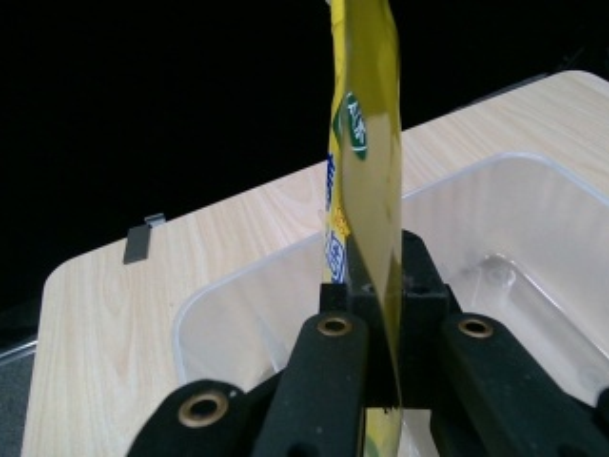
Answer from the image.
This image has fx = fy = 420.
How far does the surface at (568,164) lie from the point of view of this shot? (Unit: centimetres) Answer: About 35.3 cm.
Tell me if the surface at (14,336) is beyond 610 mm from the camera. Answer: Yes.
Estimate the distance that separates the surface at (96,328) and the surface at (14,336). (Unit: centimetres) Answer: About 101.7 cm.
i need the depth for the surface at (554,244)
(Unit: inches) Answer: About 10.0 in.
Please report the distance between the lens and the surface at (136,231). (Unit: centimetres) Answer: About 40.9 cm.
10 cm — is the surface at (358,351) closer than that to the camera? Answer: Yes.
